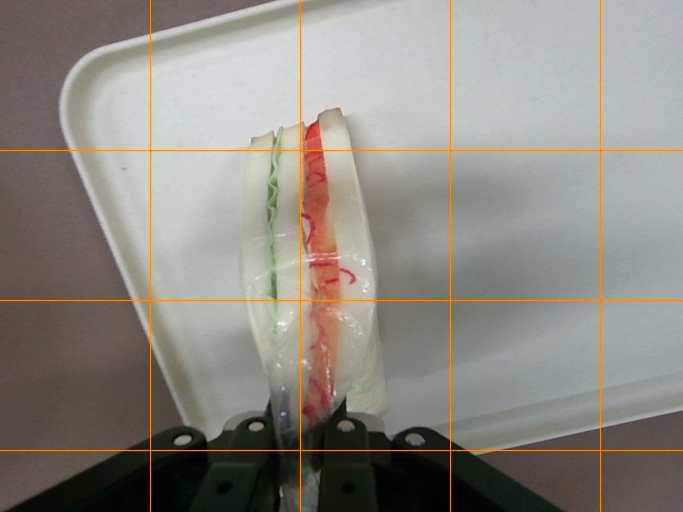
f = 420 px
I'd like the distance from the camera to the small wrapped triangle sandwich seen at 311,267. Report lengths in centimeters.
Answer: It's roughly 15.0 cm from the lens.
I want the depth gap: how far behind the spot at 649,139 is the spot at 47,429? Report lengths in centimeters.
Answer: 4.2 cm farther.
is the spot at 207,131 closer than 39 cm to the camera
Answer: yes
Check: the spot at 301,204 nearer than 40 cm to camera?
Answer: yes
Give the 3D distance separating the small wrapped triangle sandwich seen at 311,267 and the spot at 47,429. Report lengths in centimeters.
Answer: 22.8 cm or so.
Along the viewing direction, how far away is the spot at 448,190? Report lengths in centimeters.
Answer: 22.0 cm or so.
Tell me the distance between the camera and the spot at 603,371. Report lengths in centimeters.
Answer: Roughly 25.5 cm from the viewpoint.
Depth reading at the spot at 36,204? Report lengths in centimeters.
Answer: It's 21.7 cm away.
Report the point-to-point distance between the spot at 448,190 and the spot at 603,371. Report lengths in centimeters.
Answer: About 15.4 cm.
